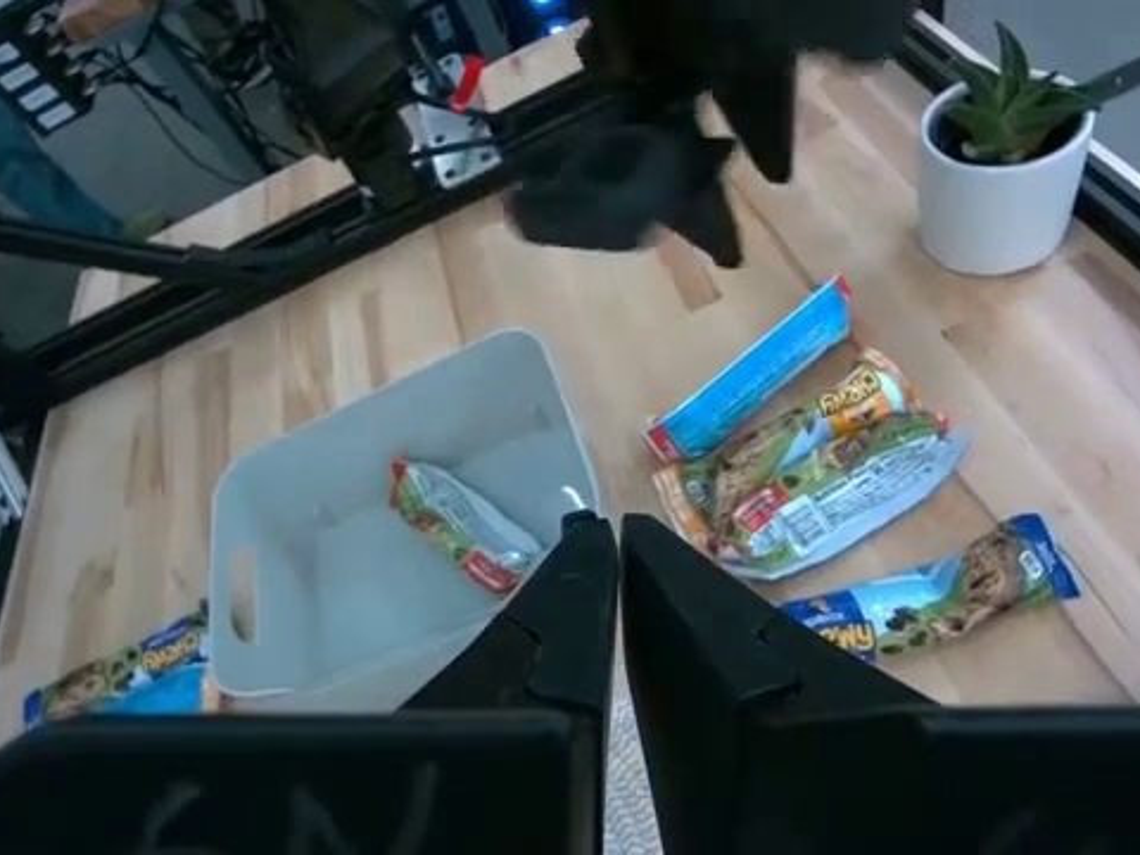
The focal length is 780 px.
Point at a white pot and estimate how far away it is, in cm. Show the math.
Location: (996, 210)
Edge pixels: (920, 169), (1073, 204)
Apparent size = sqrt((1073 - 920)^2 + (204 - 169)^2) = 157 px
True size ≈ 7.5 cm
Distance from the camera = focal length * true size / apparent size = 780 * 7.5 / 157 = 37.3 cm
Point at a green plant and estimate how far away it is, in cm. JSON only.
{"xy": [1017, 105], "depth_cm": 36.1}
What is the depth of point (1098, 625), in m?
0.306
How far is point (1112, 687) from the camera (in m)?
0.294
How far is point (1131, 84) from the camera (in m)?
1.548
